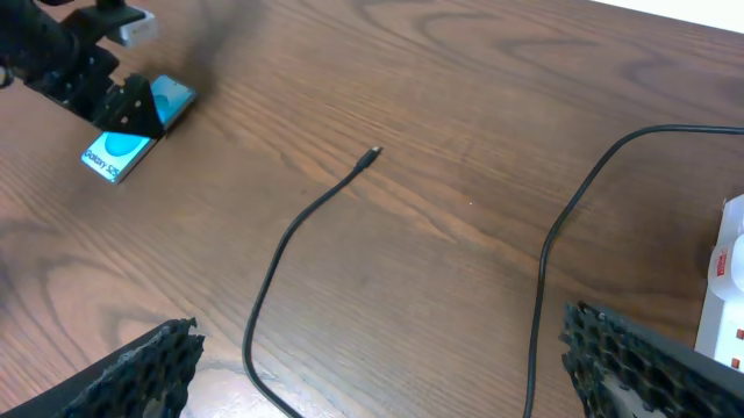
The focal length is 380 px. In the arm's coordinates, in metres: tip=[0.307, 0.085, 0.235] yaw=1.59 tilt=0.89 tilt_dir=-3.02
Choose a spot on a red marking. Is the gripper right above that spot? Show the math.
Red marking: at (722, 265)
Where the gripper would land: (403, 377)
Error right in the image ~ 0.237 m
Error up in the image ~ 0.075 m
Image right, in the arm's axes = (cos(yaw), sin(yaw)) = (cos(1.59), sin(1.59)) = (-0.019, 1.000)
Image up, in the arm's axes = (-sin(yaw), cos(yaw)) = (-1.000, -0.019)
Move = error right * image right + error up * image up = 0.237 * (-0.019, 1.000) + 0.075 * (-1.000, -0.019) = (-0.080, 0.236) m
New position = tip + move = (0.307, 0.085) + (-0.080, 0.236) = (0.227, 0.321) m
Distance to move = sqrt((-0.080)**2 + 0.236**2) = 0.249 m
Lined up (within 0.02 m)? 0.249 >= 0.02, so no
